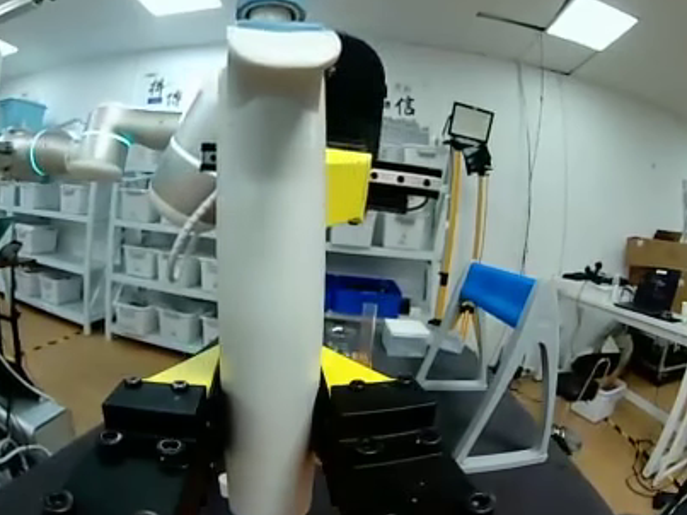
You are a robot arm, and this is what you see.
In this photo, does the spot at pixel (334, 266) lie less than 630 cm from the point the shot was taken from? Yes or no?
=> Yes
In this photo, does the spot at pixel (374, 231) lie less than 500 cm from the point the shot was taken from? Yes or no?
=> Yes
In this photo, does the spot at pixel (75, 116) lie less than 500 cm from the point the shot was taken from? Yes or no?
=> Yes
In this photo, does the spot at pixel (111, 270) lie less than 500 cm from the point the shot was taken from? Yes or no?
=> Yes
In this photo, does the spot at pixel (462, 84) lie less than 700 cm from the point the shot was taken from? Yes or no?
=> Yes
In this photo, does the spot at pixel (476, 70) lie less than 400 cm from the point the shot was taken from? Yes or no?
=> Yes
